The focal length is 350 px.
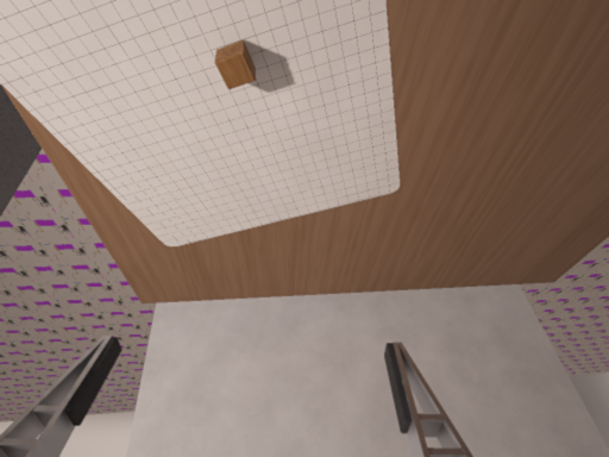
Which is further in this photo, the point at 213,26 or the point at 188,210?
the point at 188,210

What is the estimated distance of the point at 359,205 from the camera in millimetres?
443

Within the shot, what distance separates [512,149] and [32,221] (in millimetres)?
1837

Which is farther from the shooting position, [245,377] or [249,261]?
[245,377]

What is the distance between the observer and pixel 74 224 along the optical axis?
1576 millimetres

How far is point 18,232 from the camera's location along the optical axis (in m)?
1.586

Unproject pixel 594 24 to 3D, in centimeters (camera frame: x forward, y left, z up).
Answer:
(29.3, -24.3, 17.1)

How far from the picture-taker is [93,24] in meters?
0.260

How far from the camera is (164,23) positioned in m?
0.263

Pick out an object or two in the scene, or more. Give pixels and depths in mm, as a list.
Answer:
- block (236, 64): 268 mm

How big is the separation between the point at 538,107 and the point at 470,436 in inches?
20.39

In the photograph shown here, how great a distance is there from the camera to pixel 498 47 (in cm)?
30.1

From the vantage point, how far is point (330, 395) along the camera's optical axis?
0.604 m

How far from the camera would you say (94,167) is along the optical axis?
1.181 ft

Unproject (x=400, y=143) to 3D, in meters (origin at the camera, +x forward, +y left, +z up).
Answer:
(0.372, -0.102, 0.091)

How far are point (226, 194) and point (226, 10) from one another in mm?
194

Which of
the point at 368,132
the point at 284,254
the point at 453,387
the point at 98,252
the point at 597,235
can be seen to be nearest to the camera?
the point at 368,132

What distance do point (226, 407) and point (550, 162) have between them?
1.936 ft
